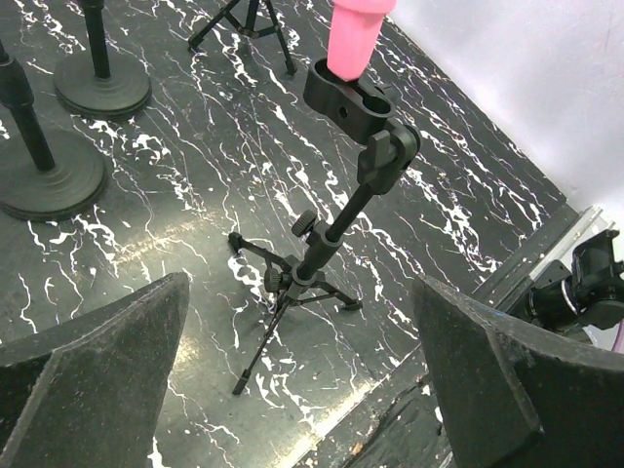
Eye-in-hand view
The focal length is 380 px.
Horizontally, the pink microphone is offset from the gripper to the right.
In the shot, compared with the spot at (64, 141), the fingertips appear lower.
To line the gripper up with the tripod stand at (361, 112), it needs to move 30 millimetres to the right.
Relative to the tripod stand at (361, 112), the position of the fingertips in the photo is lower.
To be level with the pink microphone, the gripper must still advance 106 millimetres.
